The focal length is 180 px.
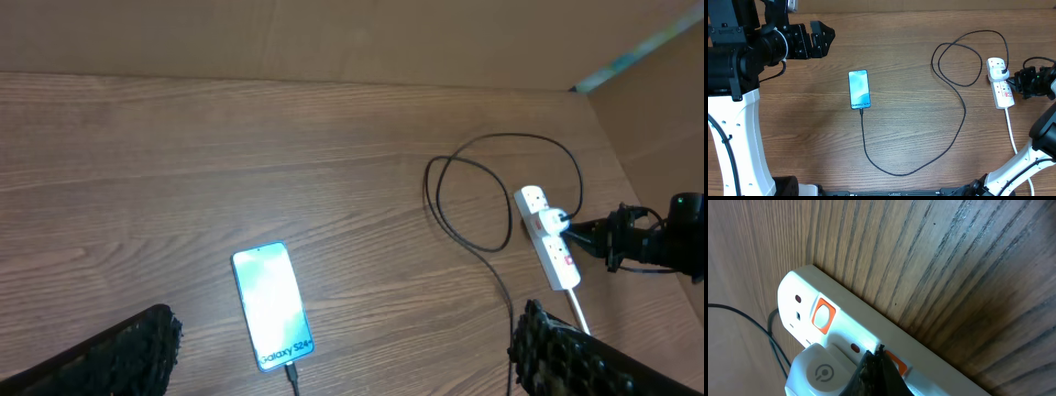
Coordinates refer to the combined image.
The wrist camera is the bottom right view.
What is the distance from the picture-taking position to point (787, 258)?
15.9 centimetres

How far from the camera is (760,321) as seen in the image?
29.5 cm

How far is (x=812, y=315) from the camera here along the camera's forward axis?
12.0 cm

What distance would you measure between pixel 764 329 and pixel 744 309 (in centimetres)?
8.5

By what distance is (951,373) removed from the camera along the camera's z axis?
95 millimetres

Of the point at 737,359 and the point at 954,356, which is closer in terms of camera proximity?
the point at 954,356

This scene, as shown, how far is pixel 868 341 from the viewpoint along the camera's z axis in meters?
0.102

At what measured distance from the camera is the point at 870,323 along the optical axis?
107 mm

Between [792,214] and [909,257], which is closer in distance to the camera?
[909,257]

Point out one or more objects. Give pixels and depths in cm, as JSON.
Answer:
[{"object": "socket", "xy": [849, 328], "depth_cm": 10.7}]

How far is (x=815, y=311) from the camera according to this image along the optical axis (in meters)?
0.118

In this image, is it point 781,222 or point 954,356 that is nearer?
point 954,356

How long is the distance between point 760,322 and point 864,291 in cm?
26.7

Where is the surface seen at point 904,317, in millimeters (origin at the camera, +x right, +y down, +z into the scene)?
(15, 13, 107)

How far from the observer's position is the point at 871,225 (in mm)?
94

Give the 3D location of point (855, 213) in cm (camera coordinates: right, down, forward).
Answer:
(-1.4, -4.6, 9.7)

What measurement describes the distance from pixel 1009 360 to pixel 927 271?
0.057 metres
